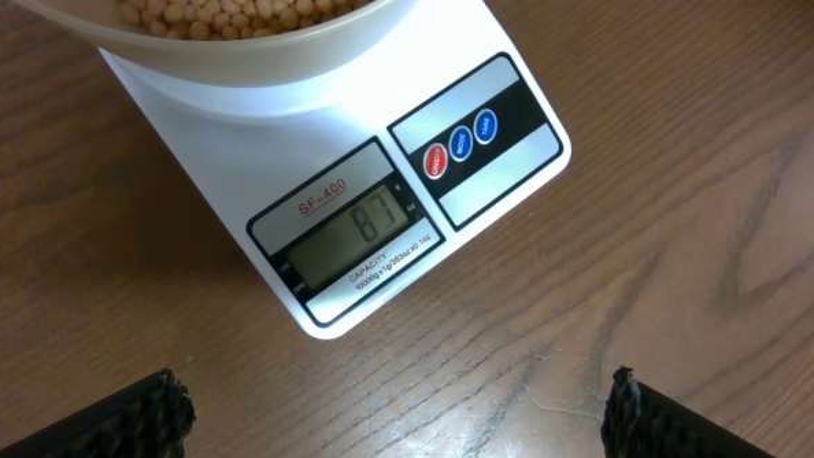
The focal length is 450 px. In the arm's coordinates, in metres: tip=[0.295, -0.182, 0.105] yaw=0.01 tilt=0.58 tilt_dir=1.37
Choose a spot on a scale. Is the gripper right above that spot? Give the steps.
Scale: pixel (507, 165)
Where the gripper would land: (364, 347)
Gap right in the image ≈ 0.066 m
Gap up in the image ≈ 0.085 m
Image right, in the arm's axes = (cos(yaw), sin(yaw)) = (cos(0.01), sin(0.01)) = (1.000, 0.010)
Image up, in the arm's axes = (-sin(yaw), cos(yaw)) = (-0.010, 1.000)
Move = gap right · image right + gap up · image up = 0.066 · (1.000, 0.010) + 0.085 · (-0.010, 1.000) = (0.065, 0.086) m
Goal = tip + move = (0.295, -0.182) + (0.065, 0.086) = (0.360, -0.096) m
Distance to move = √(0.065² + 0.086²) = 0.108 m
Lined up (within 0.02 m)? 0.108 ≥ 0.02, so no
